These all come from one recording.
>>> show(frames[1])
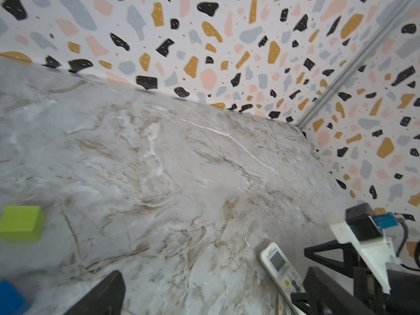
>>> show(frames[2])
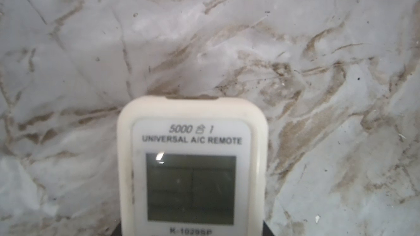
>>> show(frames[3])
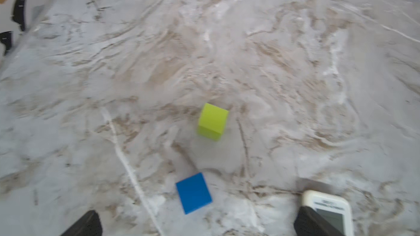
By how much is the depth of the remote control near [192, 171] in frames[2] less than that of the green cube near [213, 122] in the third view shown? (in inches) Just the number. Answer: 6.6
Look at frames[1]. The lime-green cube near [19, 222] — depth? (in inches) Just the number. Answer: 8.1
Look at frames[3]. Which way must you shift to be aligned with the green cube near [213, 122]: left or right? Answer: right
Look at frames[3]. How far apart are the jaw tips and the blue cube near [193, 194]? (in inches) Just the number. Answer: 4.5
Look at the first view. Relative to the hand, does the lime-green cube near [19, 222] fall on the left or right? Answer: left
